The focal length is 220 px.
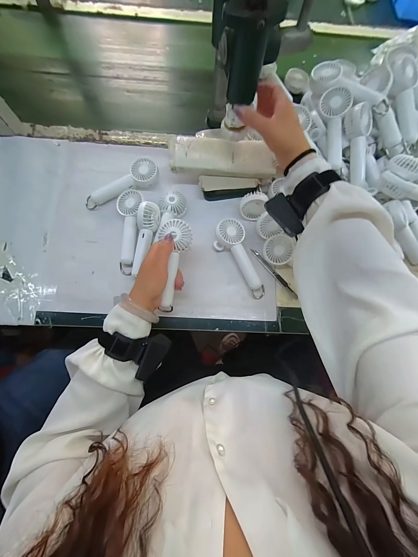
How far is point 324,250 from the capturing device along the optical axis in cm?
30.0

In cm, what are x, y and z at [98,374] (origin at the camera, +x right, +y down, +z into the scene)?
(-14.9, 13.1, 29.4)

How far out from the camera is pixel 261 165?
0.446 meters

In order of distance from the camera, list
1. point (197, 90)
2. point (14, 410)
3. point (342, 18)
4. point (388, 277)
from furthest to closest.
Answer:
point (342, 18)
point (197, 90)
point (14, 410)
point (388, 277)

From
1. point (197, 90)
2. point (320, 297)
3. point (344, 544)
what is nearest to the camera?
point (344, 544)

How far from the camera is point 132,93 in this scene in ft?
1.868

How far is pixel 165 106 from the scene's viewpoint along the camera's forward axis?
0.598 meters

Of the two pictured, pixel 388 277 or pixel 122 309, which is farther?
pixel 122 309

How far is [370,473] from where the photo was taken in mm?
160

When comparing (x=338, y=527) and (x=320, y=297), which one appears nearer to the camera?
(x=338, y=527)

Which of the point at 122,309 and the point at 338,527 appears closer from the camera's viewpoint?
the point at 338,527

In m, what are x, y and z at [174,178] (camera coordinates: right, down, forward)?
(-0.077, -0.222, 0.487)

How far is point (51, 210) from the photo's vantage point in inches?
17.94

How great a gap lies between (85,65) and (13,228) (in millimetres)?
642

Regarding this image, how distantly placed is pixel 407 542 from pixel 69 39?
1148mm

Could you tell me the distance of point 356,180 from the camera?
441mm

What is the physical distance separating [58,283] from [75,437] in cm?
27.3

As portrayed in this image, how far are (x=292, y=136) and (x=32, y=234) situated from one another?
502mm

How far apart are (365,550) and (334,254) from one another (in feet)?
0.870

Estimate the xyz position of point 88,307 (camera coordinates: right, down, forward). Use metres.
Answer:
(-0.232, 0.056, 0.420)

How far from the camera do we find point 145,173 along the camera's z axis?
0.452 metres

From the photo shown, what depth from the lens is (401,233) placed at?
0.433 meters

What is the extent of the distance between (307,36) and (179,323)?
0.461 meters
